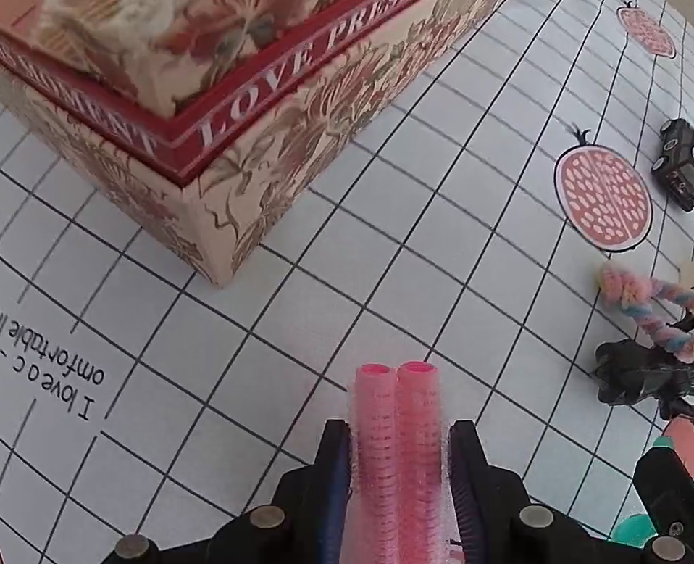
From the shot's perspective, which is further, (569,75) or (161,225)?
(569,75)

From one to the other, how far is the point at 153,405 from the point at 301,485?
7.9 cm

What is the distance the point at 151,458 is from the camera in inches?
5.33

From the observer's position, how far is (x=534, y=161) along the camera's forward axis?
0.197m

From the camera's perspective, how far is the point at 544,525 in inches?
2.59

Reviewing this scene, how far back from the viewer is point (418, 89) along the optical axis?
198 mm

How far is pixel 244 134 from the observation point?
94mm

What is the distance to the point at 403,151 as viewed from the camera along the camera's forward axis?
0.608 ft

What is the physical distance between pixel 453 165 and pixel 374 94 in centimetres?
5.3

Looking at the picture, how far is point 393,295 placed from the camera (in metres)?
0.166

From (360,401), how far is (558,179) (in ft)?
0.501

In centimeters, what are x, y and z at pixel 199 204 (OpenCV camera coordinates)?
(-3.3, -1.7, 9.5)

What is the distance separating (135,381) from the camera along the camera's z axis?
142 millimetres

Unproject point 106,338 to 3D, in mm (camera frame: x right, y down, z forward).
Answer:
(-88, 19, 144)

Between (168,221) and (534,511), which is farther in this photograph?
(168,221)

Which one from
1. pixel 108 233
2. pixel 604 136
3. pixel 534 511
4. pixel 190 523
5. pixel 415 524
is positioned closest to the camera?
pixel 534 511

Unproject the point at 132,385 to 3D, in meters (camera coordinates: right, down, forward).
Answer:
(-0.076, 0.035, 0.142)

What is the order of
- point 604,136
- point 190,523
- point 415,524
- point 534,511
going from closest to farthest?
point 534,511 < point 415,524 < point 190,523 < point 604,136

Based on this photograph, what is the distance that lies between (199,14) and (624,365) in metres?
0.173

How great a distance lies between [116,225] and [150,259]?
22mm

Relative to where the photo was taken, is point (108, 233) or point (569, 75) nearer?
point (108, 233)

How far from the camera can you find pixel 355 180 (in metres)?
0.177

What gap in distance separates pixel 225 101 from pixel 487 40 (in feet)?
0.657
